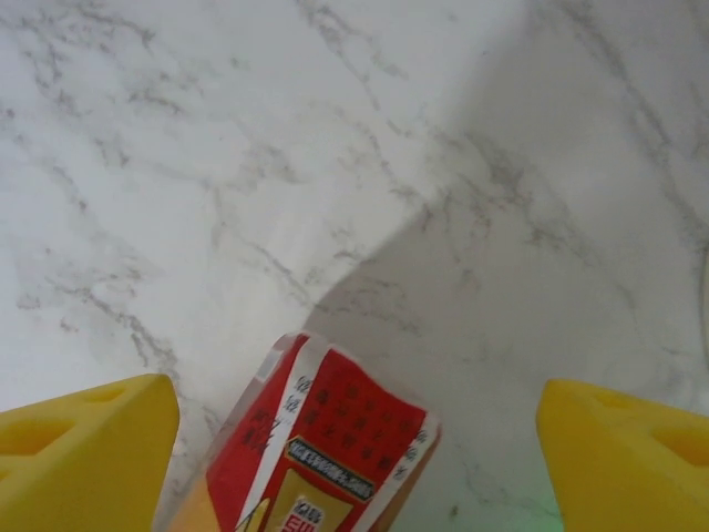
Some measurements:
What's the depth of point (122, 247) in this frame, in inches?
Answer: Depth: 6.4in.
how far is it the red-label bottle at (331, 449) to point (325, 495)
Answer in inches.
Answer: That's roughly 0.5in.
Distance of the red-label bottle at (331, 449) from the lens, in inches?
Answer: That's 4.6in.
Distance of point (232, 481) relative to point (326, 251), in inches?
Answer: I'd say 3.9in.
Point (325, 495) is how far from the camera, in inches?
Answer: Point (325, 495) sits about 4.5in away.
Of point (368, 37) and point (232, 481), which is a longer way from the camera?
Answer: That's point (368, 37).
